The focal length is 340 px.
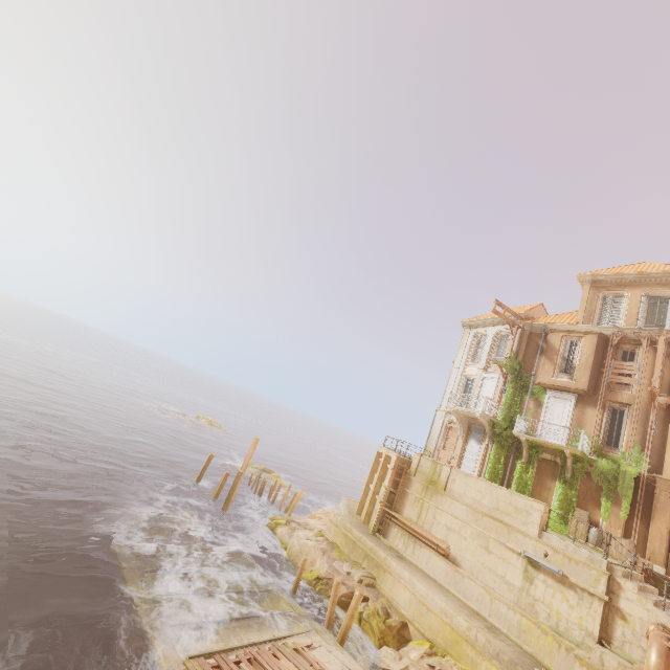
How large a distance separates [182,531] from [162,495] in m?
6.34

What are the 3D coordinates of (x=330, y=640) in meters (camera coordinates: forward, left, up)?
(13.72, 0.19, -12.50)

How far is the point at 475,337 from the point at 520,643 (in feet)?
67.2

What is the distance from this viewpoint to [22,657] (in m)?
9.55

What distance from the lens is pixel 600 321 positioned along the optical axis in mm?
22594

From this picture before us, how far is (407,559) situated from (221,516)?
42.0 feet

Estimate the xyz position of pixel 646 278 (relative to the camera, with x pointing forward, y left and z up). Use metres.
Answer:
(21.39, -19.89, 3.58)

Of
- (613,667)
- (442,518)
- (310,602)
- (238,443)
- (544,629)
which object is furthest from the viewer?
(238,443)

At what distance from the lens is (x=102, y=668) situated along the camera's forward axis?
992 cm

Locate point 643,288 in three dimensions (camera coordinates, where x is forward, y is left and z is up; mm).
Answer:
(21422, -19715, 2979)

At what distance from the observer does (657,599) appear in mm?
12445

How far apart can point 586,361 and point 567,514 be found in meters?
9.24

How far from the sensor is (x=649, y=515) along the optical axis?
17.1 metres

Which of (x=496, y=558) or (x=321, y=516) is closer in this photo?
(x=496, y=558)

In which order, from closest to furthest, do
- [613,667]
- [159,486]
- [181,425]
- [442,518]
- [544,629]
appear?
[613,667] < [544,629] < [442,518] < [159,486] < [181,425]

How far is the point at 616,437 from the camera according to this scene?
19.6m

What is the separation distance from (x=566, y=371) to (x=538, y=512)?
10677 mm

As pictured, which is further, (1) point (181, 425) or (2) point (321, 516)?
(1) point (181, 425)

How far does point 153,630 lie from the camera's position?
10961mm

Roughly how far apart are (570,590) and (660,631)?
9.97 ft

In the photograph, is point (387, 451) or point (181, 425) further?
point (181, 425)

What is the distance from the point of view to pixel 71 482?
20812mm

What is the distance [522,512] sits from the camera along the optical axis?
16.1 meters
